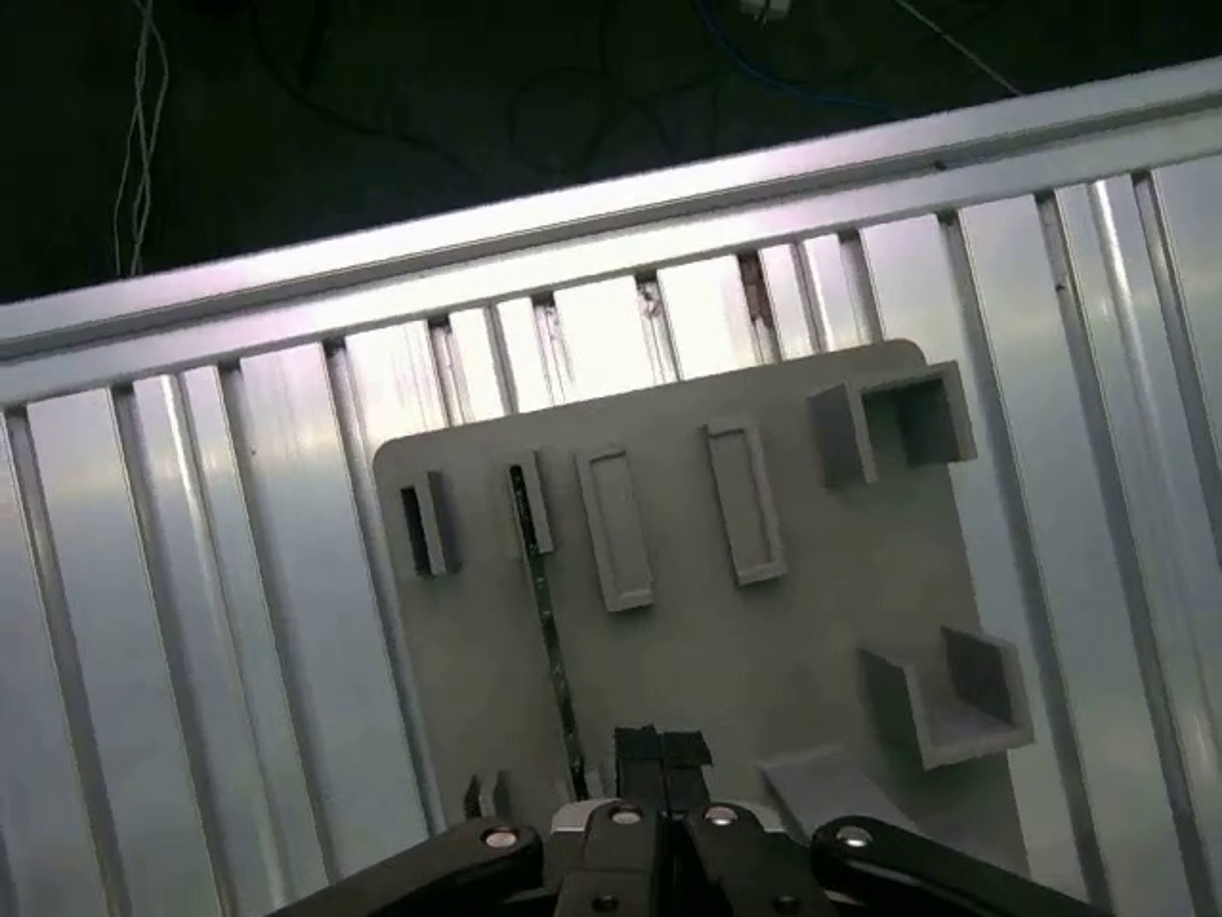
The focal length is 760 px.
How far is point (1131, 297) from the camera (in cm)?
29.1
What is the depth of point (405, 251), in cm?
28.2
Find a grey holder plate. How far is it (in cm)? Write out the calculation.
Pixel: (722, 581)
Edge pixels: (413, 669), (972, 599)
Size in the image = sqrt((972 - 413)^2 + (669 - 599)^2) = 563 px
Real size: about 20.7 cm
Depth = focal length * real size / size in the image = 760 * 20.7 / 563 = 27.9 cm
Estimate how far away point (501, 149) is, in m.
1.118
